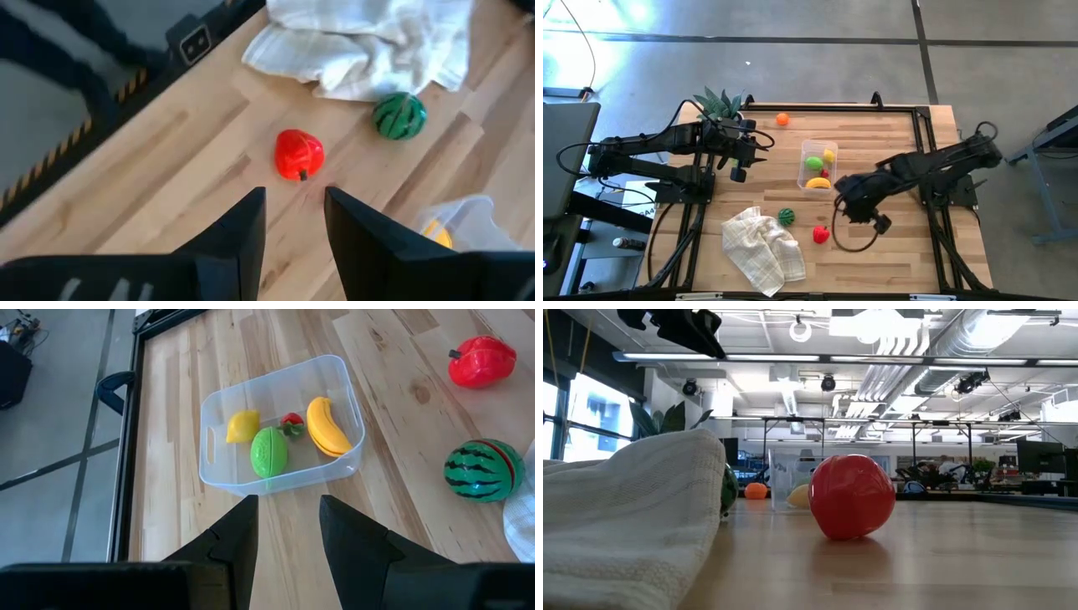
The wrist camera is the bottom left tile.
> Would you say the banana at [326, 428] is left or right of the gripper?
Right
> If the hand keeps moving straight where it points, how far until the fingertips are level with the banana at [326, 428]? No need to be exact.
23 centimeters
